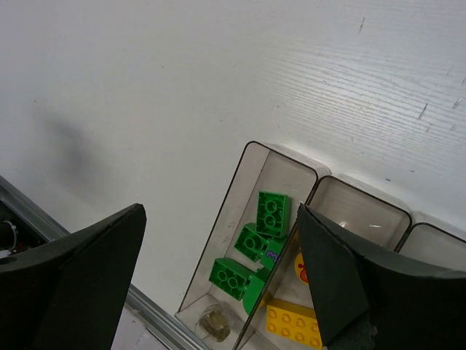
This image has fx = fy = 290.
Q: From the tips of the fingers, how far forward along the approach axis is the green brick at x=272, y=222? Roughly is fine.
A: 0.08m
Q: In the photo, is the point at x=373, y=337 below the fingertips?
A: yes
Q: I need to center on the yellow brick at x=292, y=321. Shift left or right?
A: right
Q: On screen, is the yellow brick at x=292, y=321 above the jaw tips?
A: no
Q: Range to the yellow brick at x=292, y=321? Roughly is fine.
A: 0.31m
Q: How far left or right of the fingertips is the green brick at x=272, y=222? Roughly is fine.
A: right: 0.05m
